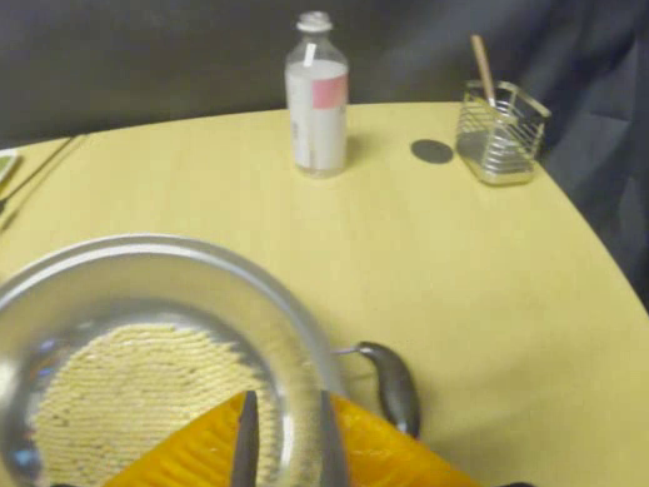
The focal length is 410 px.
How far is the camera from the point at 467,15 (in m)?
0.452

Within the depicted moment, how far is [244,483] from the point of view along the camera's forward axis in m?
0.082

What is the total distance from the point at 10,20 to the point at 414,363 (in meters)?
0.685

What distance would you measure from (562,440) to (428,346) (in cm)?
14.1

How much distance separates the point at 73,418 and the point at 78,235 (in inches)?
8.94

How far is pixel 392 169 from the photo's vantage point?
45.1 cm

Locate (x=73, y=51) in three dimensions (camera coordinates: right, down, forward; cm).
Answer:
(-34.8, -30.4, 42.1)

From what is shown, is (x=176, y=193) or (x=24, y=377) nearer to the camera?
(x=24, y=377)

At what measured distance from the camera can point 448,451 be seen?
0.753ft

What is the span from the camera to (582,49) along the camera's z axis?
492 mm

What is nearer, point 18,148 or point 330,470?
point 330,470

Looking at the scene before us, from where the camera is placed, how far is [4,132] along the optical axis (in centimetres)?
48.9

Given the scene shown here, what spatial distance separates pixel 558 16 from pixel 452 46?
0.198 meters

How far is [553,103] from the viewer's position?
0.576 m

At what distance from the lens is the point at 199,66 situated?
0.484 m

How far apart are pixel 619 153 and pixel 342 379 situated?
2.454ft

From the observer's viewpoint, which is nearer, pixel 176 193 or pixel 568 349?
pixel 568 349

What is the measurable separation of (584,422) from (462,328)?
141 millimetres

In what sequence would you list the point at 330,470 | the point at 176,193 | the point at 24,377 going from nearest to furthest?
the point at 330,470 → the point at 24,377 → the point at 176,193

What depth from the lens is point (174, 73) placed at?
484 mm

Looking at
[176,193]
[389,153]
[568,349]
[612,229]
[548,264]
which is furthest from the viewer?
[612,229]

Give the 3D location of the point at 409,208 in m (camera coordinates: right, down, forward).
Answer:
(0.087, -0.040, 0.402)

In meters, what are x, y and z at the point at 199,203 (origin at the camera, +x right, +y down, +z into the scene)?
(-0.132, -0.048, 0.409)
